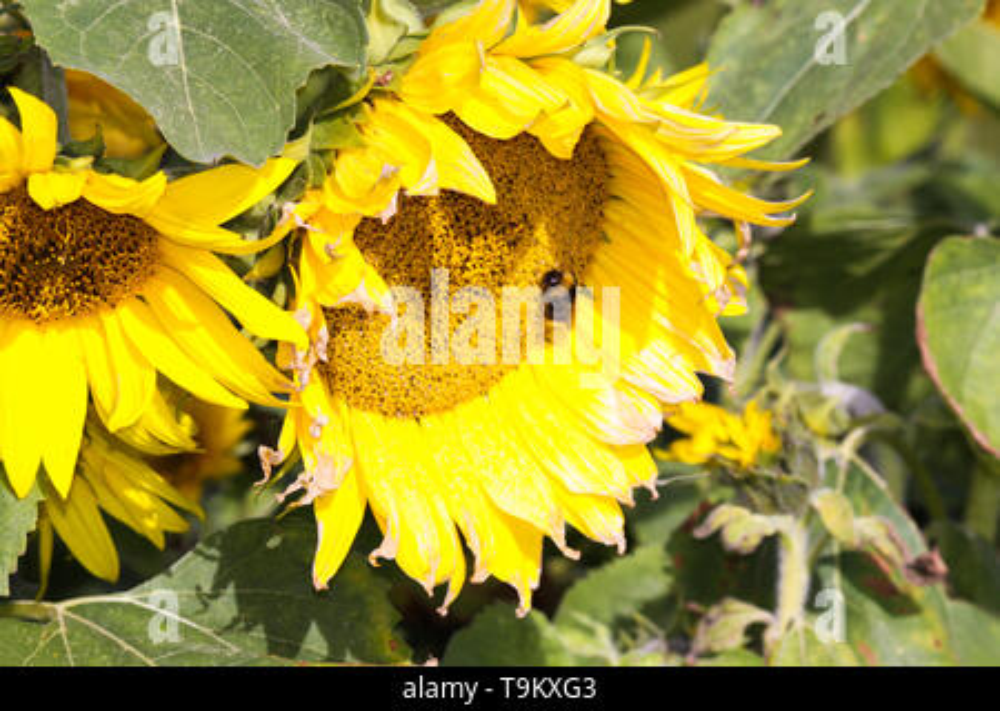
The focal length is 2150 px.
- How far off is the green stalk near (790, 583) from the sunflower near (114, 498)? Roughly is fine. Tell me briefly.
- roughly 29 centimetres
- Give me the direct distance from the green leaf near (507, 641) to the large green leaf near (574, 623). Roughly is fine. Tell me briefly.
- approx 5 centimetres
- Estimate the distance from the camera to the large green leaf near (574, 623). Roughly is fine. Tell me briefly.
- Roughly 97 centimetres.
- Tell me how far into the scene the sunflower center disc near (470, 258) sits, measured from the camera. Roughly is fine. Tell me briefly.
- 80 centimetres.
